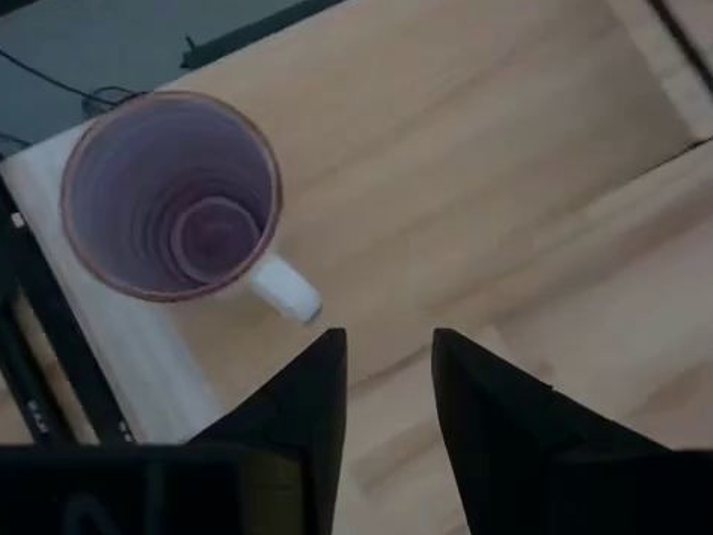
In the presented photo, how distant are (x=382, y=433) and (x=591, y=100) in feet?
0.993

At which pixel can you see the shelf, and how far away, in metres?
[468, 162], 0.309 metres

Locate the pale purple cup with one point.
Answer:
[175,195]

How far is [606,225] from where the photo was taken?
18.31 inches

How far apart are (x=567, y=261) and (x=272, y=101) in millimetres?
307

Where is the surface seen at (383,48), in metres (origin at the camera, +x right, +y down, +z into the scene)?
(0.018, -0.142, 0.318)

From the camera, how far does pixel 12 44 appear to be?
128.5 centimetres

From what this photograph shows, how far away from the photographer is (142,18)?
4.315 feet

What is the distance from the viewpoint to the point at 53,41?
1.293m

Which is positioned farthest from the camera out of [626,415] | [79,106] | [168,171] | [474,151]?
[79,106]

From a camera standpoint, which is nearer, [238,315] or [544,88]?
[238,315]

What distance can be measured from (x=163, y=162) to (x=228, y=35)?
1279 millimetres

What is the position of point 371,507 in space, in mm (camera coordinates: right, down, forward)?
(13, 203, 411)

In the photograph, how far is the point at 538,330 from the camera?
44.4 cm

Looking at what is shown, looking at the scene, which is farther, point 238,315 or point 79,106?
point 79,106

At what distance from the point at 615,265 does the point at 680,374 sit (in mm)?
114

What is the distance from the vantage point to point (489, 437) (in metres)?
0.074

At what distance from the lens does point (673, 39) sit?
332 mm

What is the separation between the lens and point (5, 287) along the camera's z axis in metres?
0.392
